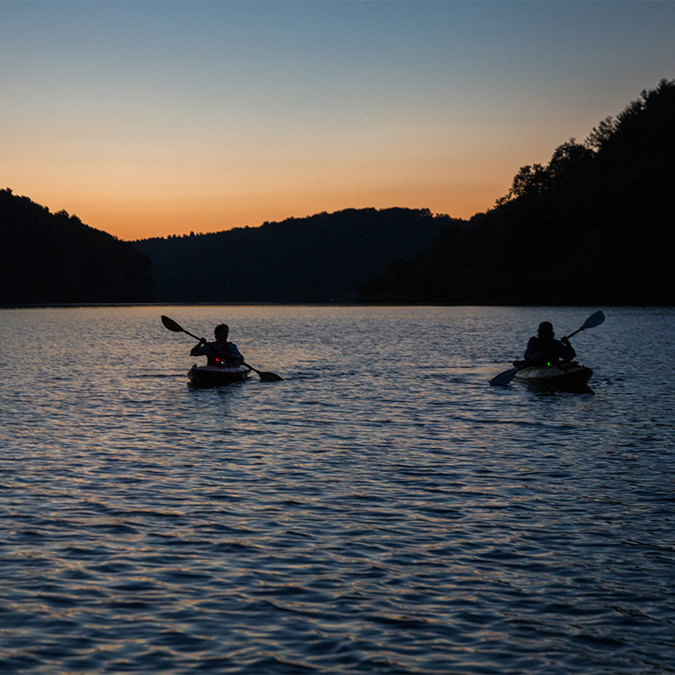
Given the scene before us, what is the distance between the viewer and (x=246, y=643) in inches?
235

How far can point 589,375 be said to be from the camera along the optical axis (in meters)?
21.5

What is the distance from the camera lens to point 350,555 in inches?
313

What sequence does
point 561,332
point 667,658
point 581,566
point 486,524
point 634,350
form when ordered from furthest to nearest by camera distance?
point 561,332 → point 634,350 → point 486,524 → point 581,566 → point 667,658

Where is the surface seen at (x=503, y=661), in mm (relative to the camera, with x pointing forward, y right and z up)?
(5750, 1125, -2195)

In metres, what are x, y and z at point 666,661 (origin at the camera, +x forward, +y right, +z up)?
(5.74, 2.23, -2.20)

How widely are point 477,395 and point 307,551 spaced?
1440cm

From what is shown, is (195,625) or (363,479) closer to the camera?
(195,625)

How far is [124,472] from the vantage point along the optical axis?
11766 mm

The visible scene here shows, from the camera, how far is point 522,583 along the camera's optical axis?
723 centimetres

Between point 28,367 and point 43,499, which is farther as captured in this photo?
point 28,367

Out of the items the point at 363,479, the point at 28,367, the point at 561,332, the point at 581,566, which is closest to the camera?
the point at 581,566

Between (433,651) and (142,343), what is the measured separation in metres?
46.8

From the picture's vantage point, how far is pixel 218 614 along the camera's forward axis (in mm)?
6488

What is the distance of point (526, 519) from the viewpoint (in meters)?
9.30

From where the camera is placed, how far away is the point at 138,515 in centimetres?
943

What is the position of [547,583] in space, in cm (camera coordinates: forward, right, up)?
(722, 179, -209)

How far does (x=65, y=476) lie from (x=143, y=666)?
20.9 ft

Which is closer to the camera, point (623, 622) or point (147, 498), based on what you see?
point (623, 622)

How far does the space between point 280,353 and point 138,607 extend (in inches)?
1352

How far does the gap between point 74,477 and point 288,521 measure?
3794mm

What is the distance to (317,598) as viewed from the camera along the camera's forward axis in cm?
684

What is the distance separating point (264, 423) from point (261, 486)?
19.9 ft
